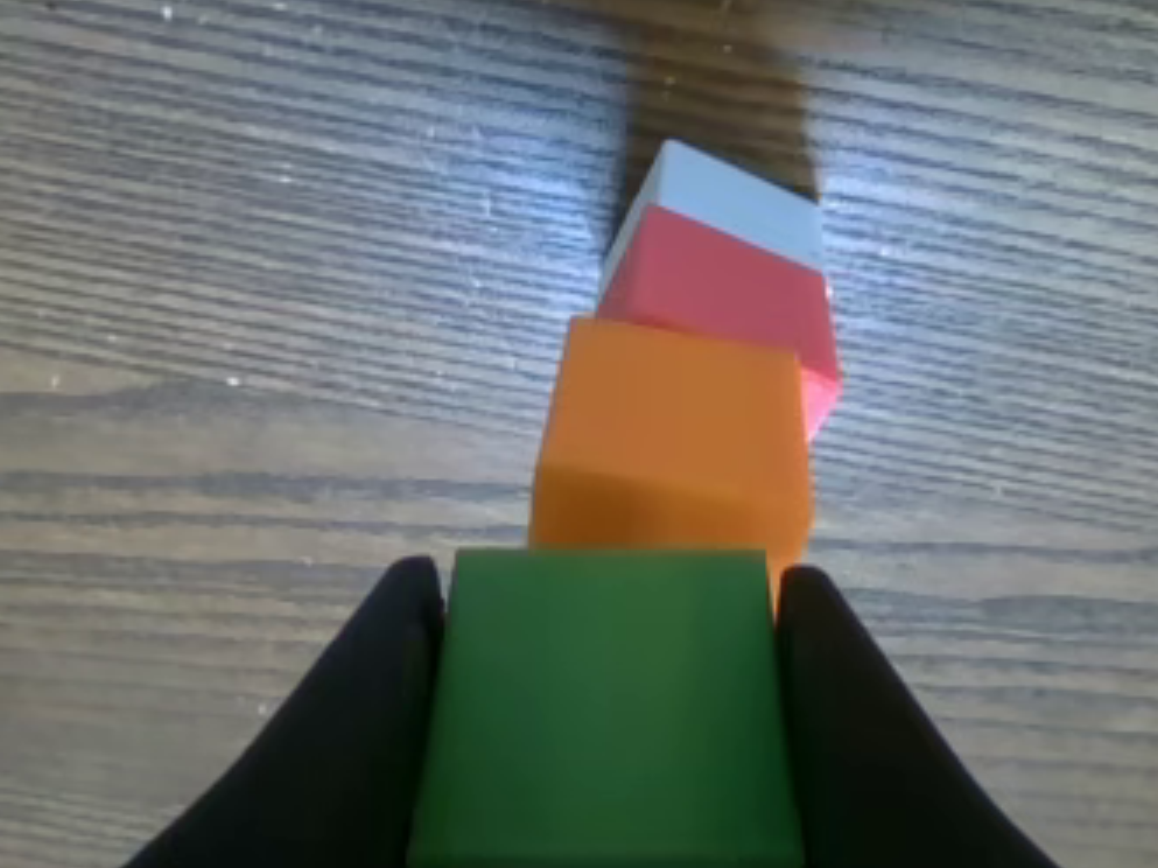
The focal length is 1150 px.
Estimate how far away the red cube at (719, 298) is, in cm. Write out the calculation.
True span ≈ 2.9 cm
Opposite edges: (628, 245), (836, 367)
Apparent span = √((836 − 628)² + (367 − 245)²) = 241 px
Depth = focal length × true span / apparent span = 1150 × 2.9 / 241 = 13.8 cm
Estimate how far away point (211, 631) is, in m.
0.225
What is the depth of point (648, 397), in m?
0.115
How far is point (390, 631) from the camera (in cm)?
8.7
